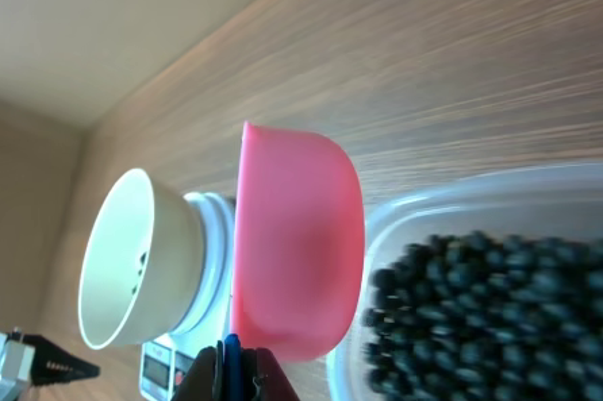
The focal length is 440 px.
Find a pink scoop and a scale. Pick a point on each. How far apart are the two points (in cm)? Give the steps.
Pink scoop: pixel (299, 227), depth ≈ 11.7 cm
Scale: pixel (169, 353), depth ≈ 43.8 cm
Offset across the image ≈ 16.4 cm
Depth offset = 43.8 - 11.7 = 32.1 cm
Total distance = √(offset across the image² + depth offset²) = √(16.4² + 32.1²) = 36.0 cm
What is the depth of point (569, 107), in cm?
21.5
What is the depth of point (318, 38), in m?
0.403
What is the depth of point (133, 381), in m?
0.539
